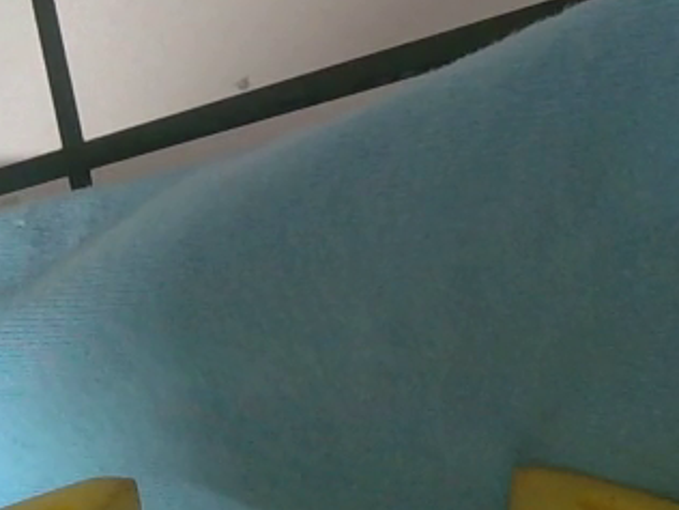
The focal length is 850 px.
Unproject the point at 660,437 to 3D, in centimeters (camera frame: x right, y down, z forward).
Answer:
(3.4, 1.9, 9.1)

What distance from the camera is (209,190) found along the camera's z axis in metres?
0.108

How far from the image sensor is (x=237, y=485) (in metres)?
0.113

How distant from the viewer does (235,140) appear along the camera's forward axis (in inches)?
4.23

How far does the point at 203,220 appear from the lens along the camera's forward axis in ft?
0.355

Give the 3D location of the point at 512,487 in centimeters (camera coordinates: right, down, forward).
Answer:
(1.8, 2.4, 9.1)

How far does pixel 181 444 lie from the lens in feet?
0.372

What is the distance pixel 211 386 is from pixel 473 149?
0.046 m

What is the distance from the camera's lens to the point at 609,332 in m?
0.093

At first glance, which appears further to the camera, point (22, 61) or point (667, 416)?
point (22, 61)

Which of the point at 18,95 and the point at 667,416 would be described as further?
the point at 18,95

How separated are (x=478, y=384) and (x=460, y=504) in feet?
0.048

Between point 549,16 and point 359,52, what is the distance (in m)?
0.022

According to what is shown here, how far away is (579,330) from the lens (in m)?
0.095

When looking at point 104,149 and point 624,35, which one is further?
point 104,149

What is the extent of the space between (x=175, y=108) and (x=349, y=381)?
0.042 m

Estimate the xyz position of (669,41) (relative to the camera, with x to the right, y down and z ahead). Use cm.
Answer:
(3.3, -2.2, 8.6)

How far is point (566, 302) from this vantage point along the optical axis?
0.313 feet

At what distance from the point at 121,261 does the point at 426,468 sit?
0.046 m

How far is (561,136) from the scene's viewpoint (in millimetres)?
92

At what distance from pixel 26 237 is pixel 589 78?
7.7cm
